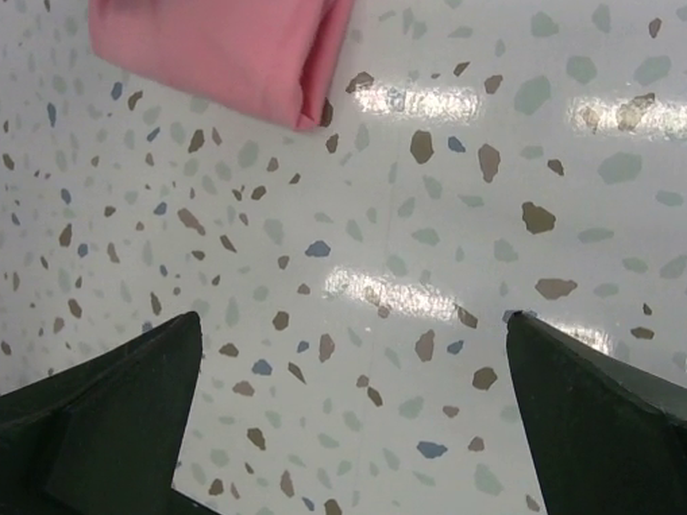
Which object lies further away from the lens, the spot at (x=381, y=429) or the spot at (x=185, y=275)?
The spot at (x=185, y=275).
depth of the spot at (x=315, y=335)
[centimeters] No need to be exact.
36 cm.
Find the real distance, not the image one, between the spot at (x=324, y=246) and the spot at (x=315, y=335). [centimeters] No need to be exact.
6 cm.
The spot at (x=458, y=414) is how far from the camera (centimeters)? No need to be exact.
32 cm.
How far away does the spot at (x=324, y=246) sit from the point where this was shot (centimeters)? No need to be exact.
35 cm.
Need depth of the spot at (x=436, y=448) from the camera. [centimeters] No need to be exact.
33 cm.
